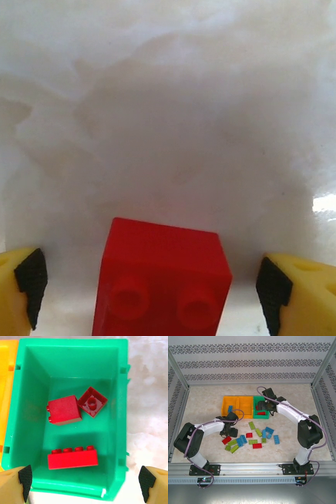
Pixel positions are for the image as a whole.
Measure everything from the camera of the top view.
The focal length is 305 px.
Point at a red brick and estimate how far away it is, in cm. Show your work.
Pixel: (163, 278)
Endpoints: (100, 276), (227, 292)
Size in pixels = √((227 − 100)² + (292 − 276)²) = 128 px
True size ≈ 3.1 cm
Depth = focal length × true size ÷ size in pixels = 305 × 3.1 ÷ 128 = 7.4 cm
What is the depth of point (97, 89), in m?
0.079
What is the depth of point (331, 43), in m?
0.074
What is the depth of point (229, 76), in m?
0.077
